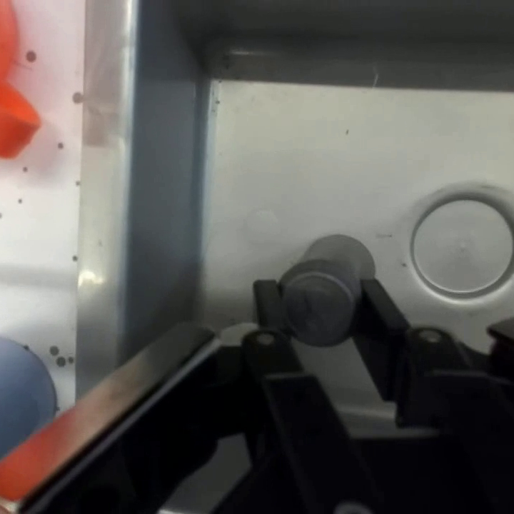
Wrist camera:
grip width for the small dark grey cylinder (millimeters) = 24
